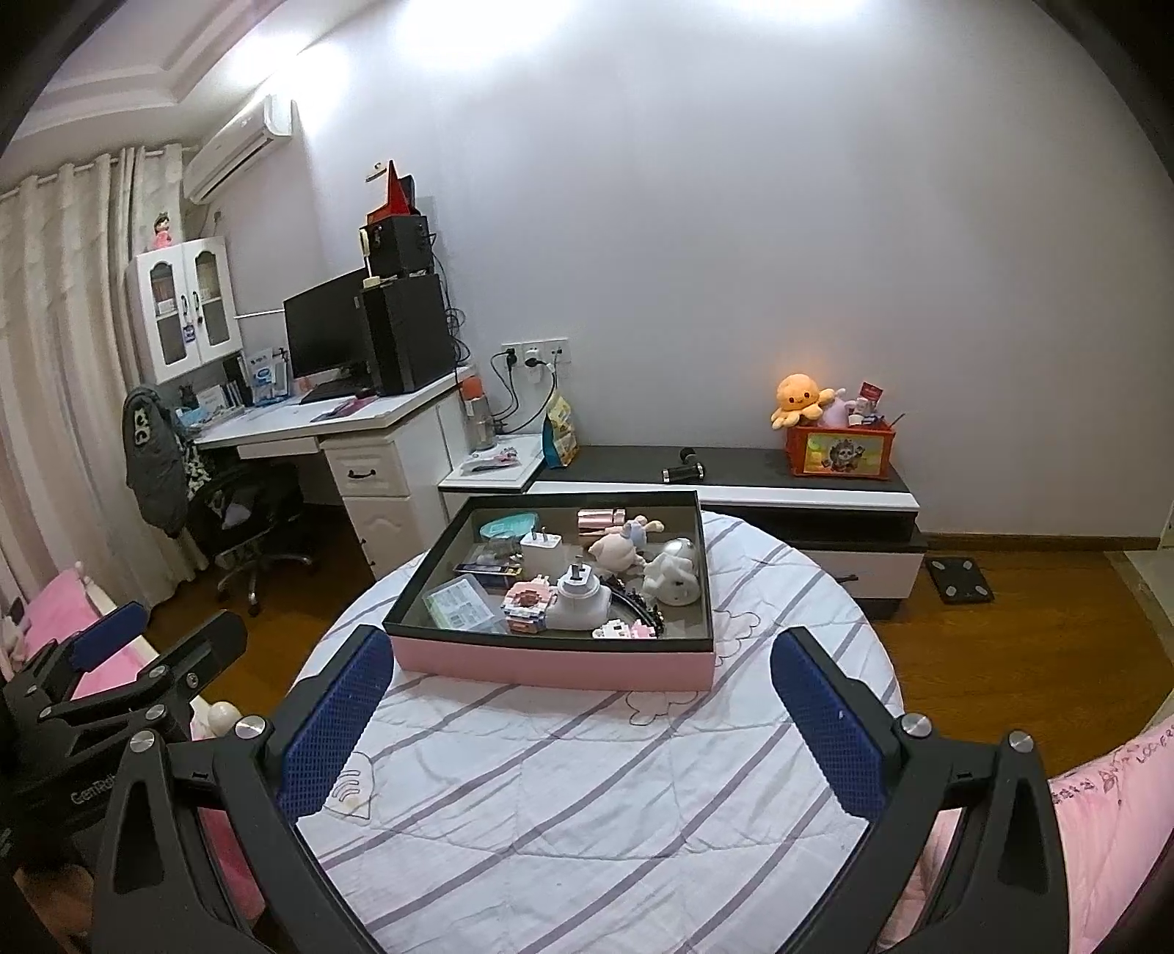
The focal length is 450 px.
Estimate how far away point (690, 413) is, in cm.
147.1
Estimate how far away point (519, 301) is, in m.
1.435
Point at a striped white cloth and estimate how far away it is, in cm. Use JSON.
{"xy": [486, 820], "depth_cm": 25.1}
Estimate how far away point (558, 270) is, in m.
1.350
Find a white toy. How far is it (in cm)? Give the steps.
Position in the image: (670, 581)
Endpoints: (644, 572), (699, 587)
Span in the image = sqrt((699 - 644)^2 + (587 - 572)^2) = 57 px
Real span ≈ 5.4 cm
Depth = focal length * real span / span in the image = 450 * 5.4 / 57 = 42.6 cm
